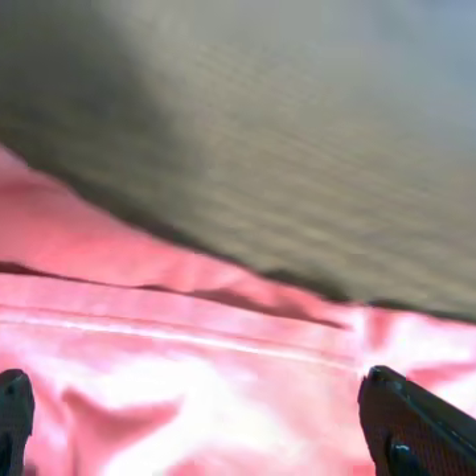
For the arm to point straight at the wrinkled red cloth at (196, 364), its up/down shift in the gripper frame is 6.6 cm down.
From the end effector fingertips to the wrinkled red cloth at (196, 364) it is 10.4 cm.
